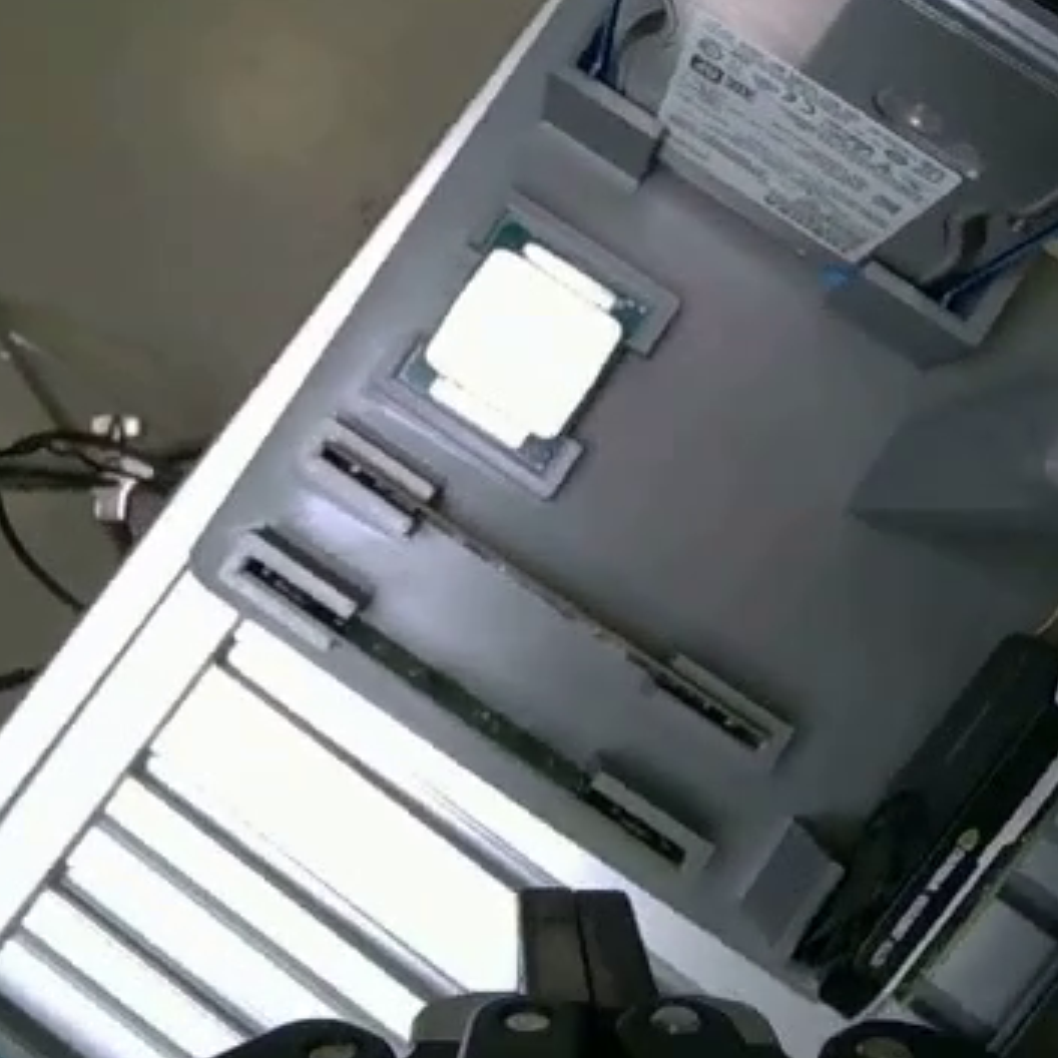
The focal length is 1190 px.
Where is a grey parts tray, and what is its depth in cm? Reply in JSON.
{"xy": [656, 638], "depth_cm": 32.3}
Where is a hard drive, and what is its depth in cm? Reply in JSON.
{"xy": [879, 97], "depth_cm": 22.3}
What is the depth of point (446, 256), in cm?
32.8
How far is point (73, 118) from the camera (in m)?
1.192
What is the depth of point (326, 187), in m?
1.181
